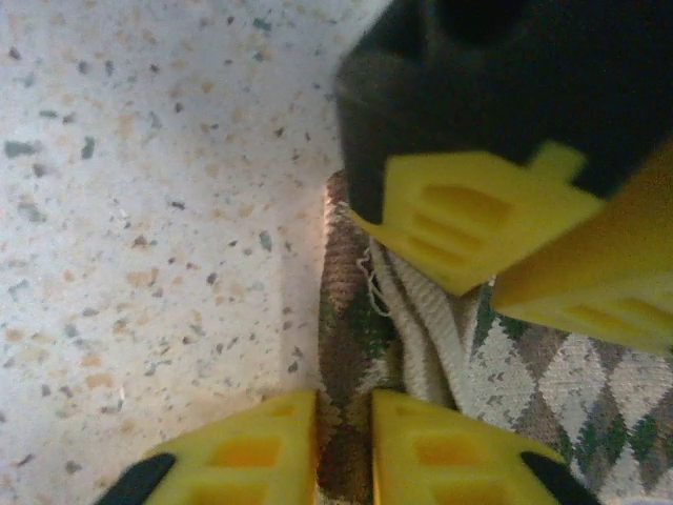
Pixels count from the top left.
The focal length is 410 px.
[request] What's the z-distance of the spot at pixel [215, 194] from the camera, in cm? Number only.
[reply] 8.7
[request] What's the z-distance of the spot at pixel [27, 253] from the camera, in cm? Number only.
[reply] 7.4
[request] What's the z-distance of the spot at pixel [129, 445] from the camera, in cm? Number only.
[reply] 8.1
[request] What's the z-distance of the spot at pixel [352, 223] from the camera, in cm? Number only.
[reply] 9.3
